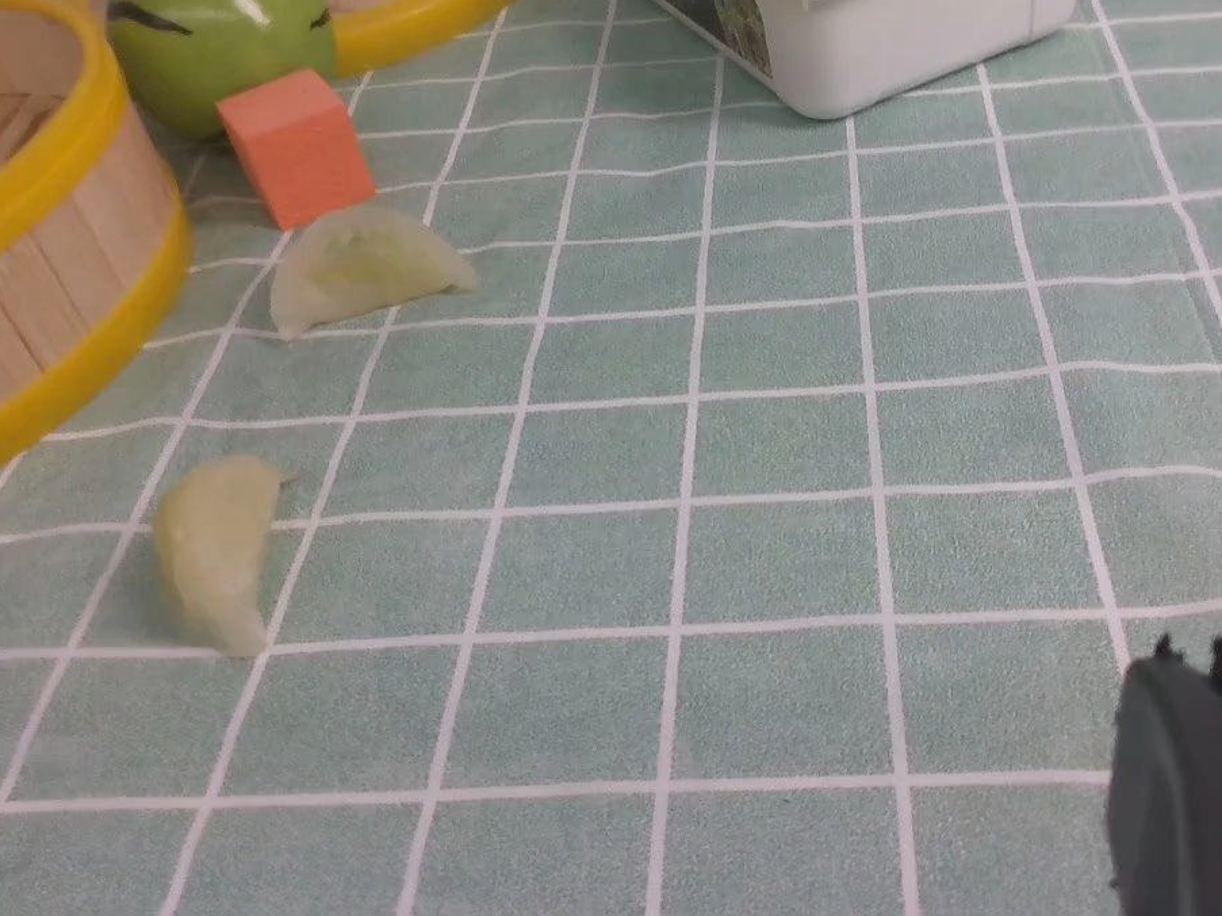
So how long's the pale yellow-green dumpling at (222, 501)?
=> roughly 46 mm
the pale yellow-green dumpling at (222, 501) how wide
=> roughly 24 mm
For this image, determine the depth of the pale yellow-green dumpling at (222, 501).
=> roughly 295 mm
